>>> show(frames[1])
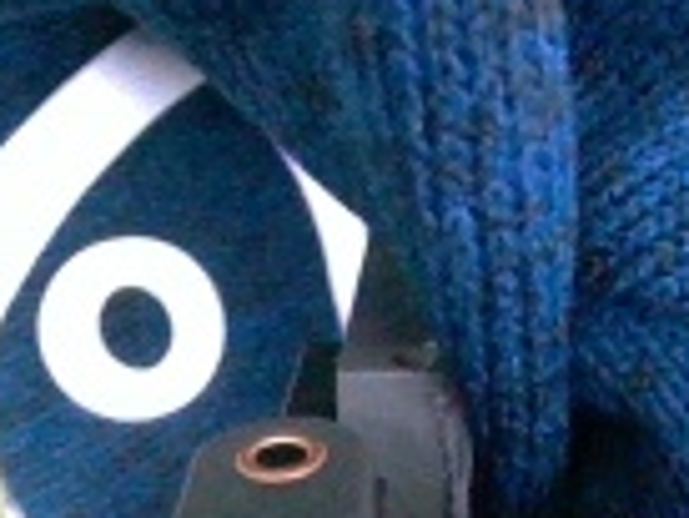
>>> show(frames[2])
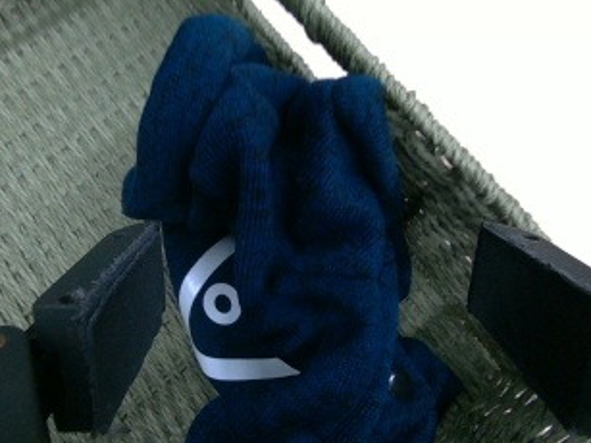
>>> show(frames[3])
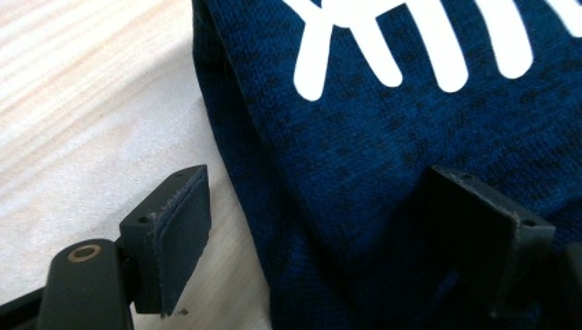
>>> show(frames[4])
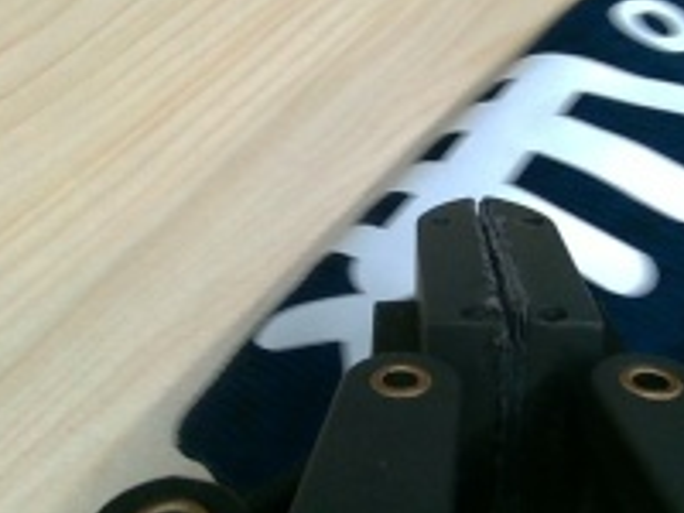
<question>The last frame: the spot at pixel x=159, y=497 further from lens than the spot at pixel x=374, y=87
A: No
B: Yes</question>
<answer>A</answer>
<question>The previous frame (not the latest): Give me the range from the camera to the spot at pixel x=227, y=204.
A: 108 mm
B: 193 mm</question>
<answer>A</answer>
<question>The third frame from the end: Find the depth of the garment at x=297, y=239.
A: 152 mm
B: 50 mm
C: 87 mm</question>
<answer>A</answer>
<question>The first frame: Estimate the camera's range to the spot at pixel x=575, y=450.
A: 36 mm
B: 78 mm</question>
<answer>B</answer>
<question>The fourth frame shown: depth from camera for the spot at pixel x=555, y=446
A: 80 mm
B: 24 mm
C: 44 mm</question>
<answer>A</answer>
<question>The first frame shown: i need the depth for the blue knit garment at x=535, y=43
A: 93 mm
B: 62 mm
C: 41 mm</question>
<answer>B</answer>
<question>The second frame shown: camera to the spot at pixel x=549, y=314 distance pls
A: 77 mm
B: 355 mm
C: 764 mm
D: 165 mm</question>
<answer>A</answer>
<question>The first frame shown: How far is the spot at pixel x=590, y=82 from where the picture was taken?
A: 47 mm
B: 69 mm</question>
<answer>B</answer>
